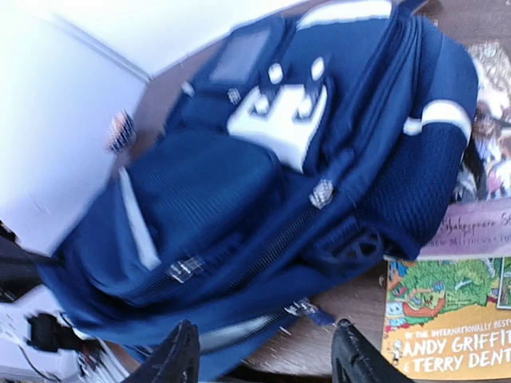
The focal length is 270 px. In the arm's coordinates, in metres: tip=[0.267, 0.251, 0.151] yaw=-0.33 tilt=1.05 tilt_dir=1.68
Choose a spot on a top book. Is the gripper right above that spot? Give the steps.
Top book: at (474, 230)
Spot straight below the gripper: (367, 320)
Offset right in the image ≈ 0.092 m
Offset up in the image ≈ 0.042 m
Image right, in the arm's axes = (cos(yaw), sin(yaw)) = (cos(-0.33), sin(-0.33)) = (0.946, -0.324)
Image up, in the arm's axes = (-sin(yaw), cos(yaw)) = (0.324, 0.946)
Move = offset right · image right + offset up · image up = 0.092 · (0.946, -0.324) + 0.042 · (0.324, 0.946) = (0.101, 0.010) m
Goal = tip + move = (0.267, 0.251) + (0.101, 0.010) = (0.368, 0.261) m
Distance to move = √(0.101² + 0.010²) = 0.101 m
Lined up (within 0.02 m)? 0.101 ≥ 0.02, so no
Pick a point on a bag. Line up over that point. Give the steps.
Bag: at (304, 163)
Spot straight below the gripper: (367, 320)
Offset right in the image ≈ 0.000 m
Offset up in the image ≈ 0.097 m
Image right, in the arm's axes = (cos(yaw), sin(yaw)) = (cos(-0.33), sin(-0.33)) = (0.946, -0.324)
Image up, in the arm's axes = (-sin(yaw), cos(yaw)) = (0.324, 0.946)
Move = offset right · image right + offset up · image up = 0.000 · (0.946, -0.324) + 0.097 · (0.324, 0.946) = (0.031, 0.092) m
Goal = tip + move = (0.267, 0.251) + (0.031, 0.092) = (0.298, 0.343) m
Distance to move = √(0.031² + 0.092²) = 0.097 m
Already lined up (within 0.02 m)? 0.097 ≥ 0.02, so no
